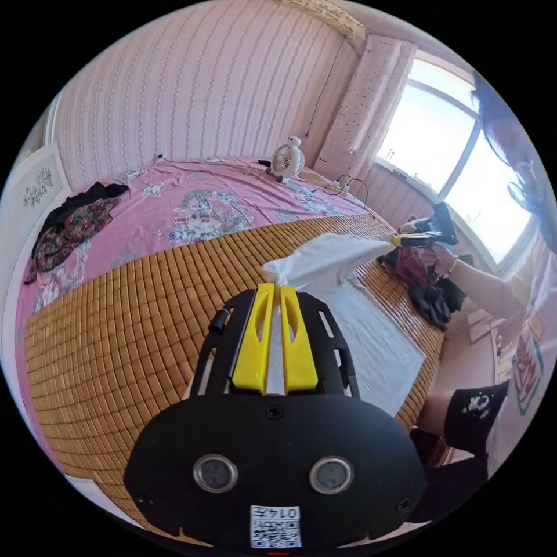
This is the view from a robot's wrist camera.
depth of the spot at x=312, y=327
(in centimeters) Number only.
8.6
How far away from the viewer does the spot at x=242, y=212 sit, in centimeters? Number only.
70.9
What's the distance from my viewpoint to the spot at x=330, y=161, in centimeters? Number only.
178.7
Along the viewing direction, how far away is the spot at x=173, y=352, in centimeters? Number only.
30.1
What's the spatial distance between the spot at x=186, y=192 and the spot at x=312, y=327, in centimeters? Number only.
97.8
what depth is the spot at x=145, y=320 at
(in centimeters) Number only.
31.7
depth of the spot at x=186, y=192
(in centimeters) Number only.
71.7
